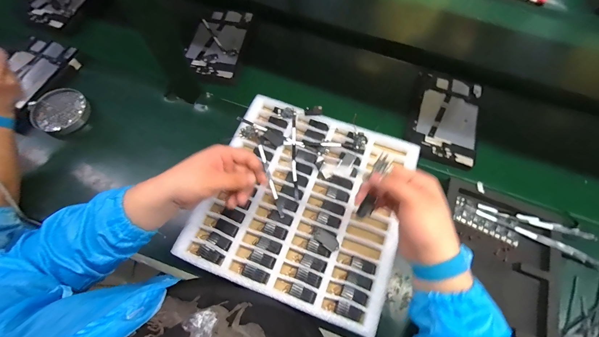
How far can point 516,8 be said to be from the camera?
107.5 centimetres

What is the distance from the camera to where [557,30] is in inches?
39.86

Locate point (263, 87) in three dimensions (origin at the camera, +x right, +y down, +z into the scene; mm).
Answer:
(-91, -207, 700)

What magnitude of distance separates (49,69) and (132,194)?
0.57 metres

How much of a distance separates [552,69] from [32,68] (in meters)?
1.73

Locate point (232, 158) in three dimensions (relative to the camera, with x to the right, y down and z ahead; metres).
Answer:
(-0.092, -0.014, 0.379)

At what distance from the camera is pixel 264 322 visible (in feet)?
1.23

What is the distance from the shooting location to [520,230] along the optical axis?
54.1 cm

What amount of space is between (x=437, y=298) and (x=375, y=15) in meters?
1.30

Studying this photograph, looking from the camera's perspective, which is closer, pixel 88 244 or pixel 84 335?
pixel 84 335

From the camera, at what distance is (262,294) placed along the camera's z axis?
43.0 cm

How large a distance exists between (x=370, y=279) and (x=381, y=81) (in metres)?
0.50

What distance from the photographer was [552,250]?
0.52 metres

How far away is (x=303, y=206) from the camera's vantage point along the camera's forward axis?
1.590 ft

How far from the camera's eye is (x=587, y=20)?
2.925ft

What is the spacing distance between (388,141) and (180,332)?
448mm

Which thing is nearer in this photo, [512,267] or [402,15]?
[512,267]

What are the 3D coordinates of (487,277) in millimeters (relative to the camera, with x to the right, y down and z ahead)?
(354, 206, 517)

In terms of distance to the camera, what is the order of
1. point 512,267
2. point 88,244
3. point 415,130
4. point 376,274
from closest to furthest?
1. point 88,244
2. point 376,274
3. point 512,267
4. point 415,130

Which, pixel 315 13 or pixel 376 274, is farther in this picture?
pixel 315 13

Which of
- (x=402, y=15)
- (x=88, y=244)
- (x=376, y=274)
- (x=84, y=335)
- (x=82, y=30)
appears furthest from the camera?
(x=402, y=15)

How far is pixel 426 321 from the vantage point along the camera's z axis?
12.04 inches

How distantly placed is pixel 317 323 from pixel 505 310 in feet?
1.10
